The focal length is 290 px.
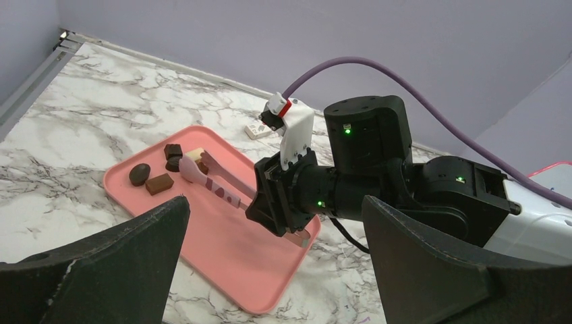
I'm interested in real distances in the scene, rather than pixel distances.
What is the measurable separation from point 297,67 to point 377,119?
1.724ft

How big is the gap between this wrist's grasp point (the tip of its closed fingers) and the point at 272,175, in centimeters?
17.3

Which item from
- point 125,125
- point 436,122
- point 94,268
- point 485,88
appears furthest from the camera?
point 436,122

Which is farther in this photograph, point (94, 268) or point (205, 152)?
point (205, 152)

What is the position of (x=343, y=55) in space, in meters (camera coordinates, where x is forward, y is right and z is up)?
(0.718, 0.135, 0.271)

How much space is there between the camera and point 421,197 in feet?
0.83

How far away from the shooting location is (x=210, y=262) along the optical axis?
405mm

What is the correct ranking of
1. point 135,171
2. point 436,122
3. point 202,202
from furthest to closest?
point 436,122, point 202,202, point 135,171

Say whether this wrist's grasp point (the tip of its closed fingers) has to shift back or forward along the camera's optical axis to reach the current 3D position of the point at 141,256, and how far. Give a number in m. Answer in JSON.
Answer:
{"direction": "back", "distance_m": 0.050}

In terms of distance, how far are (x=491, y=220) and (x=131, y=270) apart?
255 mm

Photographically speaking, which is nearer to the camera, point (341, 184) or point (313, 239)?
point (341, 184)

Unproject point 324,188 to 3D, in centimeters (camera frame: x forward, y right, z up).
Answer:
(30.9, 3.8, -2.4)

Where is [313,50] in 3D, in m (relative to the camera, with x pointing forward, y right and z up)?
(0.701, 0.061, 0.277)

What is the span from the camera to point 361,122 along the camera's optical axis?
25.2 cm

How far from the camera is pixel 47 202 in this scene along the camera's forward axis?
367 mm

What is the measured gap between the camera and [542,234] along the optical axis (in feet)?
0.74

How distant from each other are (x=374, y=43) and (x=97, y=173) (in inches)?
25.09

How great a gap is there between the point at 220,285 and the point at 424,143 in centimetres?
83.4

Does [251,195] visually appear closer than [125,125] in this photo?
Yes

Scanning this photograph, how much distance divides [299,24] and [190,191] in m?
0.44

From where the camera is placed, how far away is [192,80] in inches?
26.00

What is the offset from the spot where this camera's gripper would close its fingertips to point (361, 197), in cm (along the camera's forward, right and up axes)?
(13.5, 7.8, -1.2)

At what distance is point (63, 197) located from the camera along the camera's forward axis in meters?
0.38

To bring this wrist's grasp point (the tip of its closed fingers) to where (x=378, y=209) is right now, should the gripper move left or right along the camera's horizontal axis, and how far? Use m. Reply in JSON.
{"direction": "right", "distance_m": 0.046}

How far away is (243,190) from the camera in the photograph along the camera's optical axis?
17.88 inches

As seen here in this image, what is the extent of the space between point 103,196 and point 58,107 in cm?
18.7

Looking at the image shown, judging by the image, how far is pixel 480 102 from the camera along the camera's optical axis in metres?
0.87
